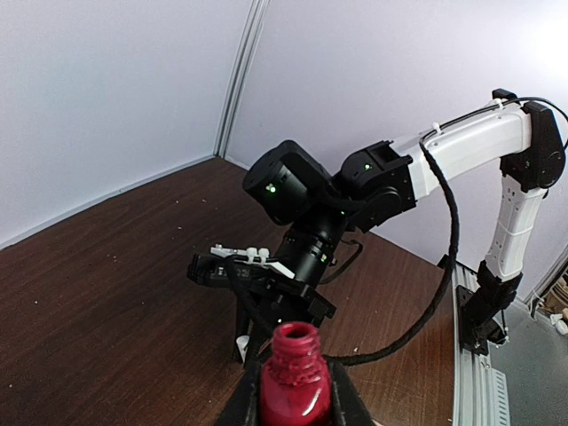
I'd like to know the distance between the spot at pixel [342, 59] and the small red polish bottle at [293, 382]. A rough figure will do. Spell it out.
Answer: Seventy-four centimetres.
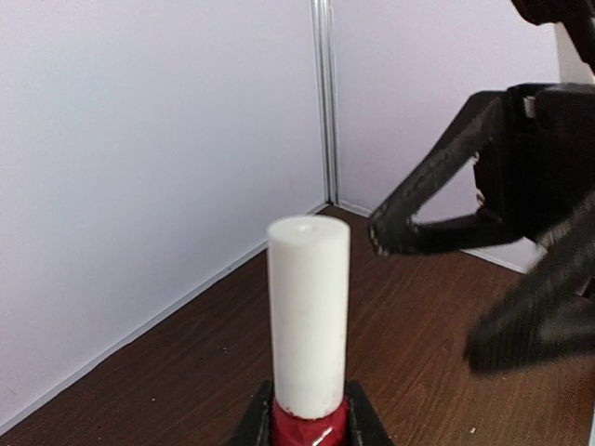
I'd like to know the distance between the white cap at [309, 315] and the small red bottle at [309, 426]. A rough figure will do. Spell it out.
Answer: Three centimetres.
